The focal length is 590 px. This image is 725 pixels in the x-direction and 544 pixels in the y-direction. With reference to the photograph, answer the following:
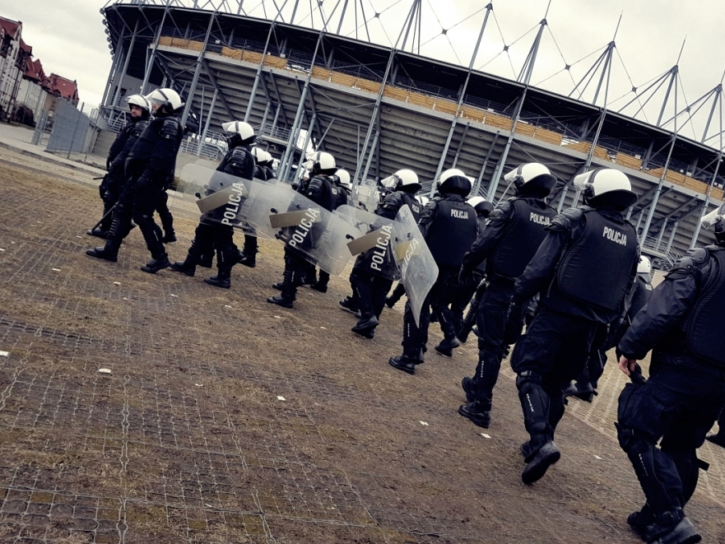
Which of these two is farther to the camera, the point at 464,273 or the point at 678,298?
the point at 464,273

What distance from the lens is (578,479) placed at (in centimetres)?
409

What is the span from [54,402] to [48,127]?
39.4 meters

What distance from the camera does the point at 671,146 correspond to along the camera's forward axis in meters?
27.5

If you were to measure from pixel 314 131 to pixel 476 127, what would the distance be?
10.3m

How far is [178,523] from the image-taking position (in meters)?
2.18

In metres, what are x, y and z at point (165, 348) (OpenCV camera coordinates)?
(-1.38, 0.54, 4.16)

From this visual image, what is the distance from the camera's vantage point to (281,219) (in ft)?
22.2

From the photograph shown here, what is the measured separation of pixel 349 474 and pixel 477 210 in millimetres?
6207

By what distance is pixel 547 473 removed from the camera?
4.04 m

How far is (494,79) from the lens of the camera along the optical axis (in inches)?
1037

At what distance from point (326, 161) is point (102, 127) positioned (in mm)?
27683

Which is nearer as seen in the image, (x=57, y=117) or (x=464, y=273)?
(x=464, y=273)

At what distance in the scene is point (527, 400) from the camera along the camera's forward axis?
3774 millimetres

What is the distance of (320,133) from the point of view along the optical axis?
1292 inches

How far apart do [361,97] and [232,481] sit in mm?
26480

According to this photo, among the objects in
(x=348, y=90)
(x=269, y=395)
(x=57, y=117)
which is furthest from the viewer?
(x=348, y=90)

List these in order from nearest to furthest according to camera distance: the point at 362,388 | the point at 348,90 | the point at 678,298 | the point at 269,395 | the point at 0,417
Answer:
the point at 0,417, the point at 678,298, the point at 269,395, the point at 362,388, the point at 348,90

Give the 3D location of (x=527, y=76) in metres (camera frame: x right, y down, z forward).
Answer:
(7.83, -9.27, 27.71)

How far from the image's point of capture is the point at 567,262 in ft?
12.4

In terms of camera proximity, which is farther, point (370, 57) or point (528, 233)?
point (370, 57)

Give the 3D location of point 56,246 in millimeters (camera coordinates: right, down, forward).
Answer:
(-3286, -274, 6411)

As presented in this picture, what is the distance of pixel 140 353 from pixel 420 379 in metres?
2.72
